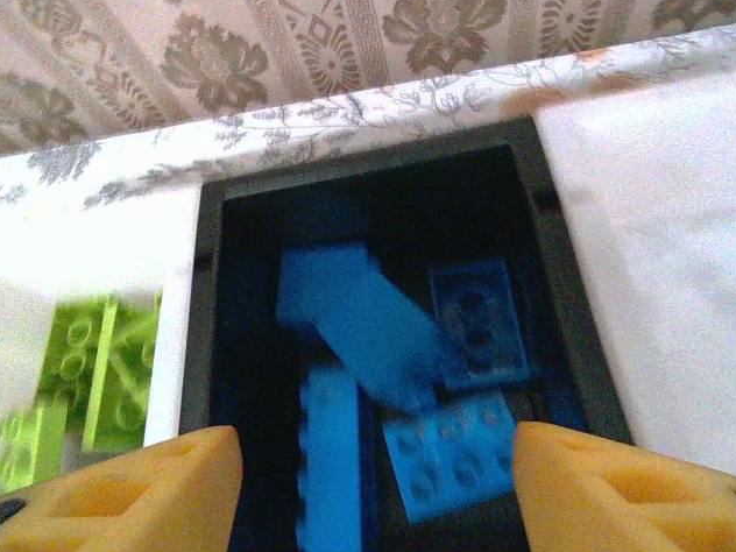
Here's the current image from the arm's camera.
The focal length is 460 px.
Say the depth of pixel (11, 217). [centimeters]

30.1 centimeters.

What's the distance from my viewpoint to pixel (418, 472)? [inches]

6.4 inches.

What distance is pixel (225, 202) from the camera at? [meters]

0.162 meters.

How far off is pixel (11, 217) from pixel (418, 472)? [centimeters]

31.1 centimeters.

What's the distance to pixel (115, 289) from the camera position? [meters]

0.214 meters.

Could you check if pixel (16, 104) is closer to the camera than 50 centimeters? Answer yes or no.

Yes.

